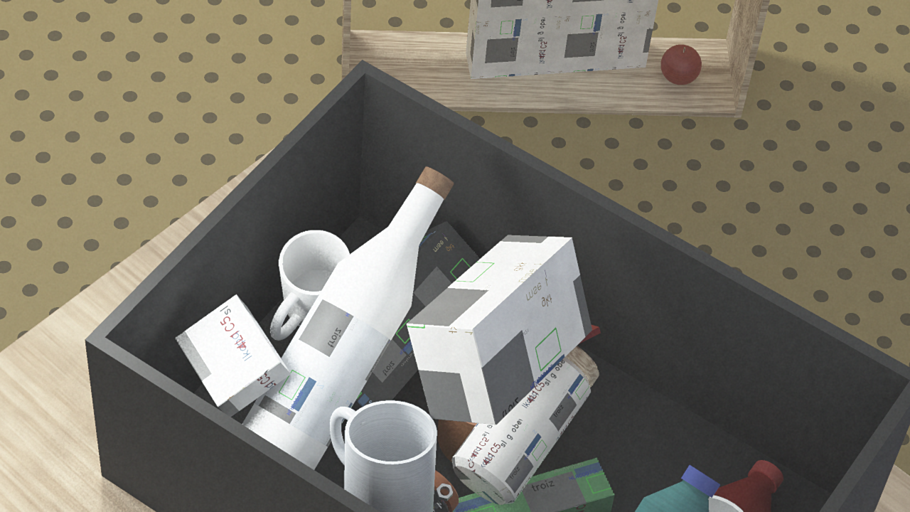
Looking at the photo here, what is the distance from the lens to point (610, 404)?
2164 millimetres

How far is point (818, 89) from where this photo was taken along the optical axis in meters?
3.680

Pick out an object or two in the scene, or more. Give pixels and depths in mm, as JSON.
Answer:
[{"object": "box", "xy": [500, 328], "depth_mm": 1877}, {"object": "mug", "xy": [304, 276], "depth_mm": 2143}]

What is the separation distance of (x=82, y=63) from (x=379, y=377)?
5.497 ft

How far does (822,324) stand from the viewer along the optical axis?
1967mm

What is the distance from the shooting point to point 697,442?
84.42 inches

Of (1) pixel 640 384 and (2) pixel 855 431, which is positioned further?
(1) pixel 640 384

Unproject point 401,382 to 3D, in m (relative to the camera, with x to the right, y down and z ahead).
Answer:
(-0.050, 0.118, 2.096)

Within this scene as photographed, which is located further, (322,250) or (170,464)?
(322,250)

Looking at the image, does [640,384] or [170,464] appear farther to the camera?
[640,384]

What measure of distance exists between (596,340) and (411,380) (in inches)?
7.18

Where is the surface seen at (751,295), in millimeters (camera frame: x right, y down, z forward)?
(261, 35, 1989)

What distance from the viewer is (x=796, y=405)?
6.754 ft

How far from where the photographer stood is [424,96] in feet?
6.884

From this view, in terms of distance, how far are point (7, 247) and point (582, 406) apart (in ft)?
4.827

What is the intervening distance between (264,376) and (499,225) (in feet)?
1.009

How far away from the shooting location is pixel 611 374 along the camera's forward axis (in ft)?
7.171

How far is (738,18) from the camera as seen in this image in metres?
3.617
